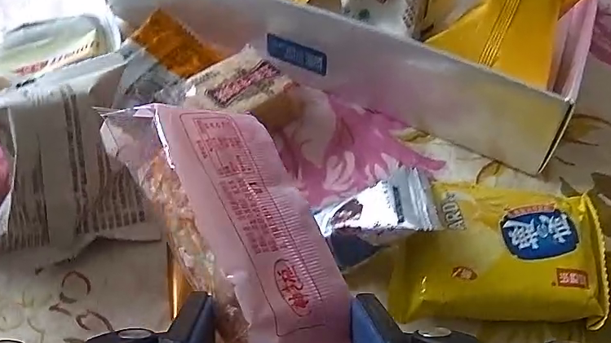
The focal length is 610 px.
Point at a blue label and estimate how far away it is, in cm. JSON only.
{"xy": [281, 48], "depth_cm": 28.5}
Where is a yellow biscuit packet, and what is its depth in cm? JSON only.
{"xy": [511, 254], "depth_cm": 21.0}
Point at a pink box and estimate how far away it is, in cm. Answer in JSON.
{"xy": [448, 96], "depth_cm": 25.6}
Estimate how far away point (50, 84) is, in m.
0.215
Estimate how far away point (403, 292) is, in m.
0.212
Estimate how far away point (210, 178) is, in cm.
14.6
